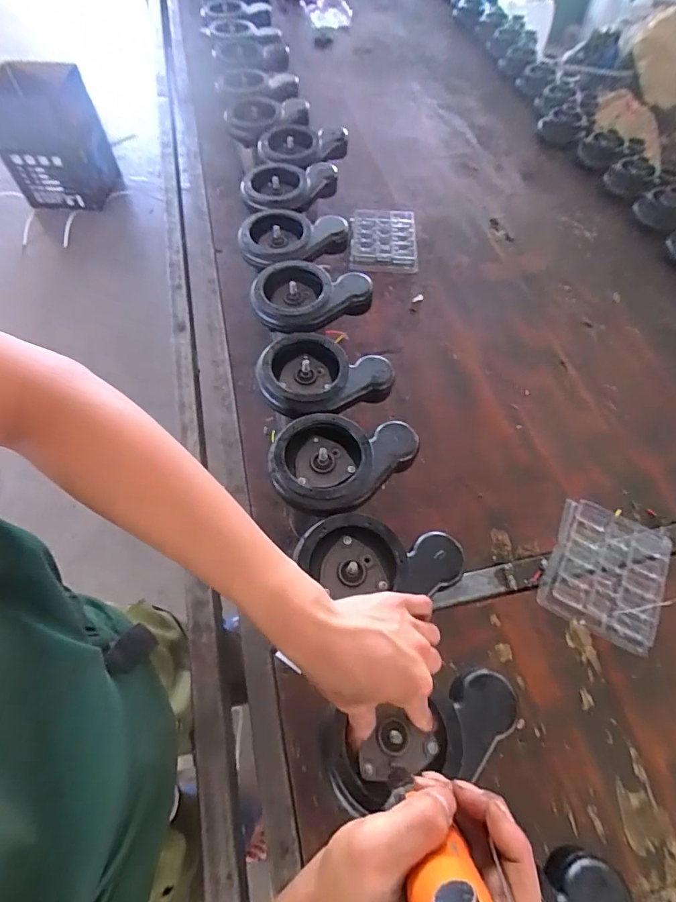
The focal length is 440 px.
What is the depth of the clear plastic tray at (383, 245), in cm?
93.7
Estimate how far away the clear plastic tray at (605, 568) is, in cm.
61.5
